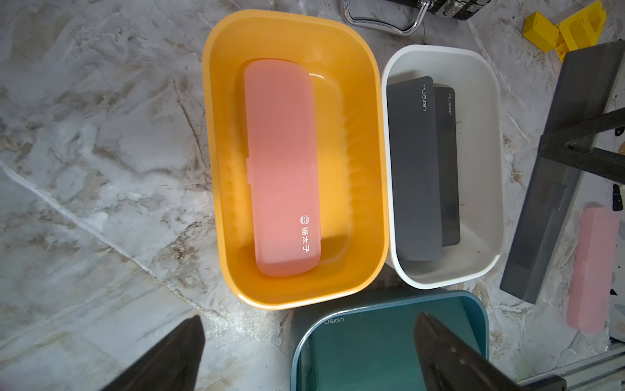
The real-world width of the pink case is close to 8 cm.
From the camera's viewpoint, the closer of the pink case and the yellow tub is the yellow tub.
